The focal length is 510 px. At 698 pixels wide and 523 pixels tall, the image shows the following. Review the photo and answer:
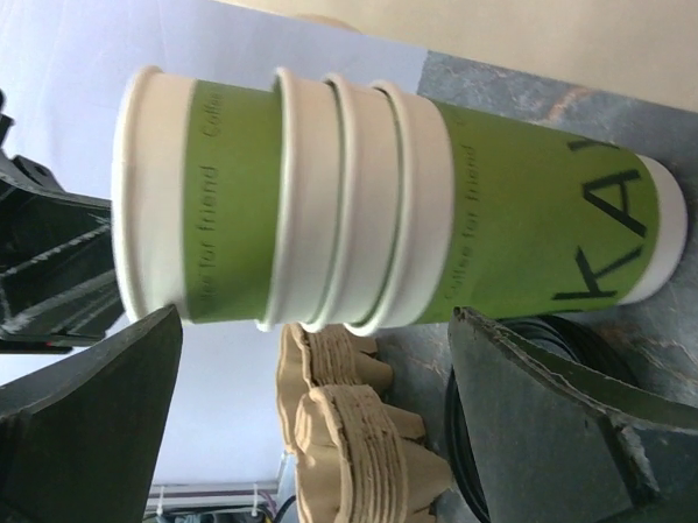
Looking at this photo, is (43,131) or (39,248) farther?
(43,131)

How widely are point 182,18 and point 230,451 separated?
0.588 m

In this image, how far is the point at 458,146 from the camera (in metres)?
0.148

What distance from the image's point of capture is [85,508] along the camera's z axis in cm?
8.6

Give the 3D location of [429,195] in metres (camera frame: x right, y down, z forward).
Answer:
(0.022, -0.018, 0.140)

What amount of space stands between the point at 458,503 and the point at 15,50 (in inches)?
19.03

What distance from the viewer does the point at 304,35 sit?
0.446 metres

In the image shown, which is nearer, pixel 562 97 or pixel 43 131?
pixel 562 97

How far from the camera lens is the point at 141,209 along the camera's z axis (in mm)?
122

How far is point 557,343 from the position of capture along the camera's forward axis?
0.209 meters

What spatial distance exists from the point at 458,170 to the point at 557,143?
0.045m

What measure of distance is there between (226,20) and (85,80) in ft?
0.444

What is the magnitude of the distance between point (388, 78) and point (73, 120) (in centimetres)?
29.4

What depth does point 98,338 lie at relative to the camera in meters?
0.237

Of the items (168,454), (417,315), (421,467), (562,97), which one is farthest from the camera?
(168,454)

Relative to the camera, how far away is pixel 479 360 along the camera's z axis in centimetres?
12.3

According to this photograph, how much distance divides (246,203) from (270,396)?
1.997ft

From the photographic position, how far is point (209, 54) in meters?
0.438

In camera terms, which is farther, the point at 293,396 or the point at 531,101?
the point at 293,396

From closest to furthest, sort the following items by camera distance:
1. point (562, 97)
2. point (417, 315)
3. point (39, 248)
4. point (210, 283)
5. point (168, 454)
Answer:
point (210, 283) → point (417, 315) → point (39, 248) → point (562, 97) → point (168, 454)

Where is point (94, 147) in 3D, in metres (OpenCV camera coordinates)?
(-0.240, -0.108, 0.459)

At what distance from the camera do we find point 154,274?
5.04 inches

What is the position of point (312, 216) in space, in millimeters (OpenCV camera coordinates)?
(-10, -12, 132)
